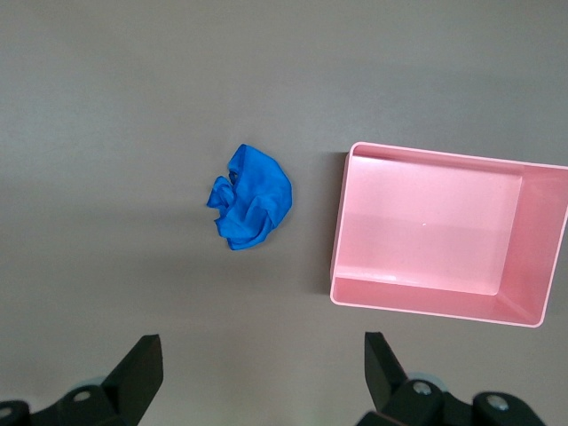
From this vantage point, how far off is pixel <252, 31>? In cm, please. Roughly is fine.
56cm, roughly.
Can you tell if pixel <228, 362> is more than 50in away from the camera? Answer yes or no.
no
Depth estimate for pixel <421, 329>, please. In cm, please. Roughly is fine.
Pixel <421, 329> sits about 62cm away.
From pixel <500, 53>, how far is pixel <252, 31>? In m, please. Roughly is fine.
About 0.41m.
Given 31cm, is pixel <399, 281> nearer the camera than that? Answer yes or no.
no
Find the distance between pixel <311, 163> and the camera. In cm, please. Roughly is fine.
Depth: 59cm.
